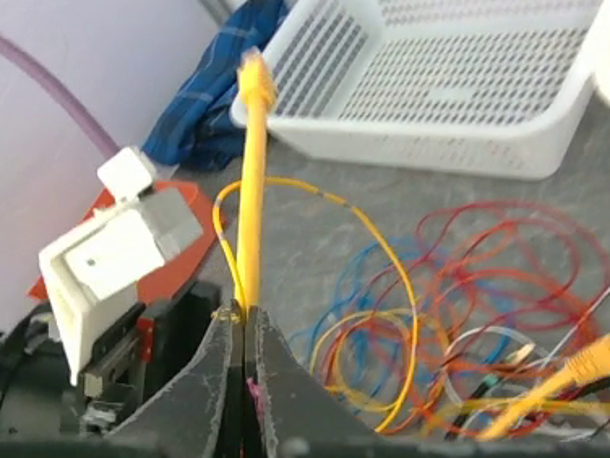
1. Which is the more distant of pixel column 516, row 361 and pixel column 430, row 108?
pixel column 430, row 108
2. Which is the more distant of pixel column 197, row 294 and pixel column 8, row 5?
pixel column 8, row 5
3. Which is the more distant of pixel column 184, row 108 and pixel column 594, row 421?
pixel column 184, row 108
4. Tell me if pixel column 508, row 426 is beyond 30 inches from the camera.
no
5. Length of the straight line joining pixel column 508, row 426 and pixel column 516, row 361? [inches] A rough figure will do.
around 2 inches
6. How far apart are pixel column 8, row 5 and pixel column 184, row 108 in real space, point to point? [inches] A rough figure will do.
around 9 inches
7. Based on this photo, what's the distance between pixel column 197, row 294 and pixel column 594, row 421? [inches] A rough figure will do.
around 11 inches
